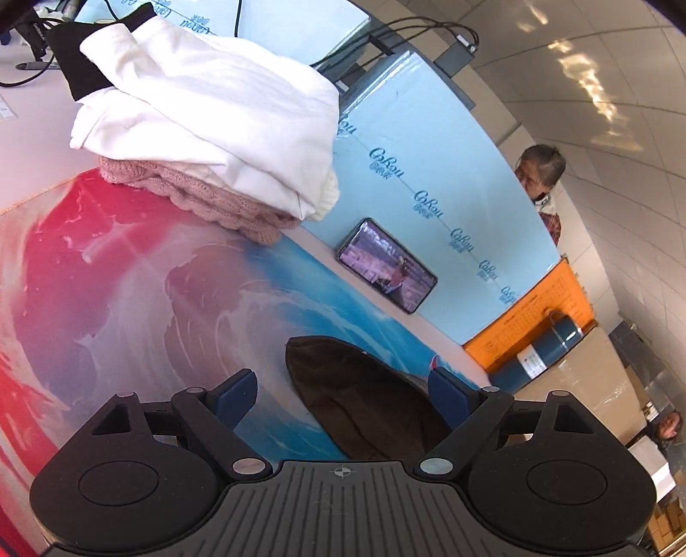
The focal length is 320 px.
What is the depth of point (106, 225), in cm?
16.7
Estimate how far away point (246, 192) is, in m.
0.226
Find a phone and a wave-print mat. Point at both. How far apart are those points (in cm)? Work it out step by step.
Phone: at (385, 266), depth ~ 46.3 cm
Wave-print mat: at (129, 292), depth ~ 15.4 cm
Difference in the image plane ~ 18.8 cm
Depth difference = 46.3 - 15.4 = 30.9 cm
Distance = sqrt(difference in the image plane**2 + depth difference**2) = sqrt(18.8**2 + 30.9**2) = 36.2 cm
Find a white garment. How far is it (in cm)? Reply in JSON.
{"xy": [214, 103], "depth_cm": 18.5}
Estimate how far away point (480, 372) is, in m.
0.616
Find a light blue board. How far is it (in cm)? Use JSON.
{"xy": [428, 181], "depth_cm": 41.2}
